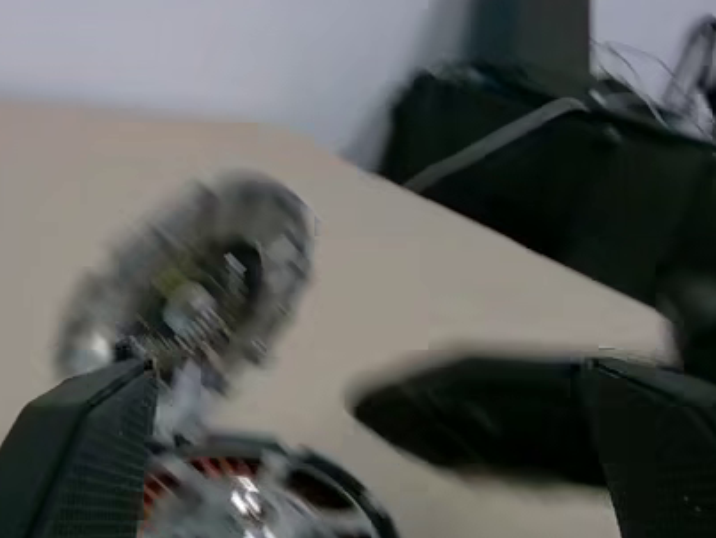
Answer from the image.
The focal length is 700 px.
Operator: Tell me the distance from the viewpoint to pixel [64, 478].
Robot: 65mm
Operator: Find the distance between pixel [205, 276] and the camera.
Robot: 190mm
Operator: I want to know how far pixel [128, 329] is from the camera.
Robot: 180mm
Operator: If I'm looking through this camera, how far away is pixel [423, 411]?
Robot: 167mm
Operator: Between pixel [597, 421] and pixel [199, 194], which is at greater depth?
Robot: Pixel [199, 194]
Operator: Say whether pixel [103, 352] is located less than 400mm from the camera that shot this. True or false?
Robot: True
